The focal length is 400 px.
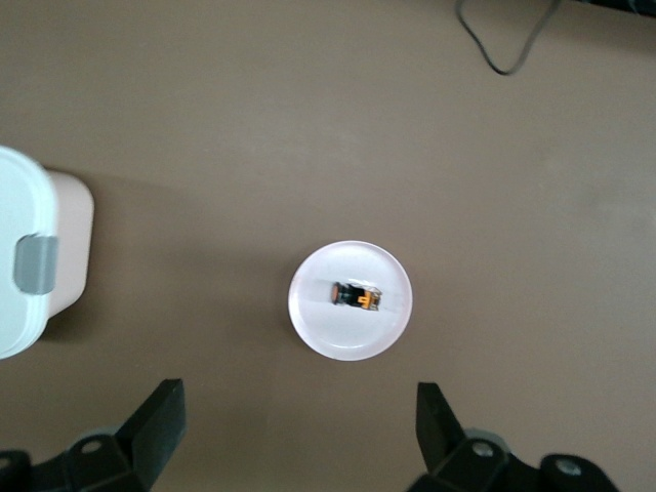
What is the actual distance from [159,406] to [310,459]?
0.593 m

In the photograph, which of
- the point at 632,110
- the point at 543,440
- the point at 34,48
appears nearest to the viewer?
the point at 34,48

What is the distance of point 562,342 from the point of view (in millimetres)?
643

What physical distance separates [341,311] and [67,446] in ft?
1.579

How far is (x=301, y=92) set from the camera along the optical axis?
1.874ft

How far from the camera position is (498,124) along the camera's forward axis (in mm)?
593

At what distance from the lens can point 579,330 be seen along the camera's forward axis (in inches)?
25.26

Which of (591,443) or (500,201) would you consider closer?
(500,201)

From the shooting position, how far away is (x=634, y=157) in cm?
61.1

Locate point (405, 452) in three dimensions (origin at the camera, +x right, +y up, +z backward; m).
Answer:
(0.123, -0.338, -0.650)

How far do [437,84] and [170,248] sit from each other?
1.518 ft

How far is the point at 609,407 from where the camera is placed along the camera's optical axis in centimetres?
66.1

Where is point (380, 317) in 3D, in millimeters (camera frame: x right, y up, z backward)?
(78, -107, -615)

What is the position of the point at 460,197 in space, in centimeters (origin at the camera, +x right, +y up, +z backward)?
(19.8, 7.7, -60.4)

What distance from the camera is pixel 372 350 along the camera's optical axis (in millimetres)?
613

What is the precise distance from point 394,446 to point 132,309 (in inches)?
18.47

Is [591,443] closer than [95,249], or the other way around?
[95,249]

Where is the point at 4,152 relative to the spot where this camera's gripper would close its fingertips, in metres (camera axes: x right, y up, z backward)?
(-0.331, 0.160, -0.248)

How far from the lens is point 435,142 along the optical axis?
591 millimetres

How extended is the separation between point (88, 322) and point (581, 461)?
25.99 inches

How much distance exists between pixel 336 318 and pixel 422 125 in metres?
0.318

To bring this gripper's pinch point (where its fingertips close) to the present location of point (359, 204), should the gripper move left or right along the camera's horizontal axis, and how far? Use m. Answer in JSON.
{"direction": "right", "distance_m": 0.054}

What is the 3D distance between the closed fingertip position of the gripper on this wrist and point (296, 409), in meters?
0.509

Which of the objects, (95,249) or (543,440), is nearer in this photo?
(95,249)

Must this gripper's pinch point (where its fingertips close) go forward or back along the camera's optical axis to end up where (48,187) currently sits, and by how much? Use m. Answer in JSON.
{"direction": "forward", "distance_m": 0.260}

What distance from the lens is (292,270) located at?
0.604 m

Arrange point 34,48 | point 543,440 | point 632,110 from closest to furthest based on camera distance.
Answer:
point 34,48 < point 632,110 < point 543,440
